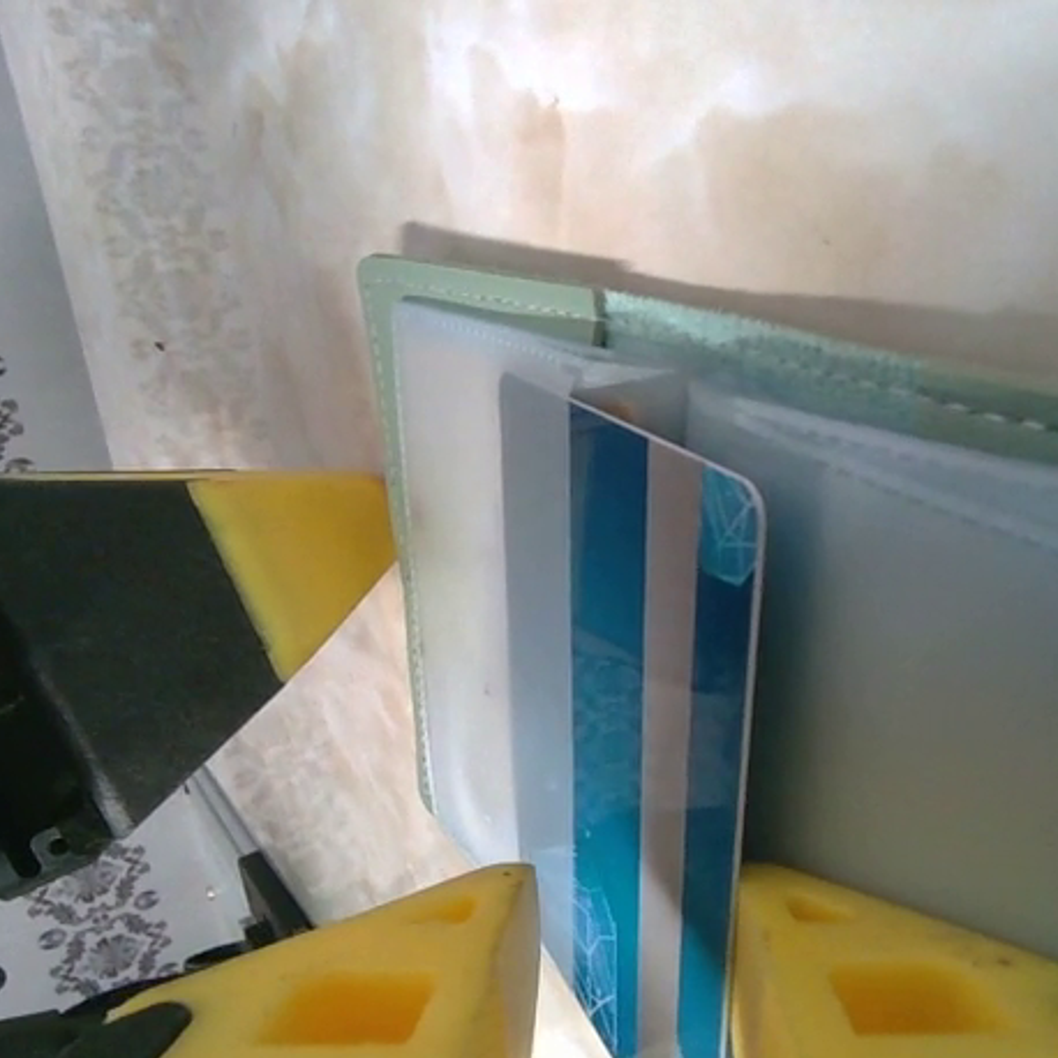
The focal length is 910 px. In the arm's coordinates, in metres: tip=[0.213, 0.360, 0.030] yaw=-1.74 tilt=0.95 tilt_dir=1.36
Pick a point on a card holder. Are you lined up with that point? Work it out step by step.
Card holder: at (975, 416)
Spot straight below the gripper: (666, 890)
Gap right in the picture ~ 0.018 m
Gap up in the picture ~ 0.052 m
Picture right, in the arm's axes = (cos(yaw), sin(yaw)) = (cos(-1.74), sin(-1.74)) = (-0.168, -0.986)
Picture up, in the arm's axes = (-sin(yaw), cos(yaw)) = (0.986, -0.168)
Move = gap right * picture right + gap up * picture up = 0.018 * (-0.168, -0.986) + 0.052 * (0.986, -0.168) = (0.048, -0.026) m
New position = tip + move = (0.213, 0.360) + (0.048, -0.026) = (0.261, 0.334) m
Distance to move = sqrt(0.048**2 + (-0.026)**2) = 0.055 m
Lined up (within 0.02 m)? 0.055 >= 0.02, so no
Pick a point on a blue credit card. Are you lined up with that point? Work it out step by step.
Blue credit card: at (664, 694)
Spot straight below the gripper: (666, 890)
Gap right in the picture ~ -0.003 m
Gap up in the picture ~ 0.022 m
Picture right, in the arm's axes = (cos(yaw), sin(yaw)) = (cos(-1.74), sin(-1.74)) = (-0.168, -0.986)
Picture up, in the arm's axes = (-sin(yaw), cos(yaw)) = (0.986, -0.168)
Move = gap right * picture right + gap up * picture up = -0.003 * (-0.168, -0.986) + 0.022 * (0.986, -0.168) = (0.022, -0.001) m
New position = tip + move = (0.213, 0.360) + (0.022, -0.001) = (0.235, 0.359) m
Distance to move = sqrt(0.022**2 + (-0.001)**2) = 0.022 m
Lined up (within 0.02 m)? 0.022 >= 0.02, so no
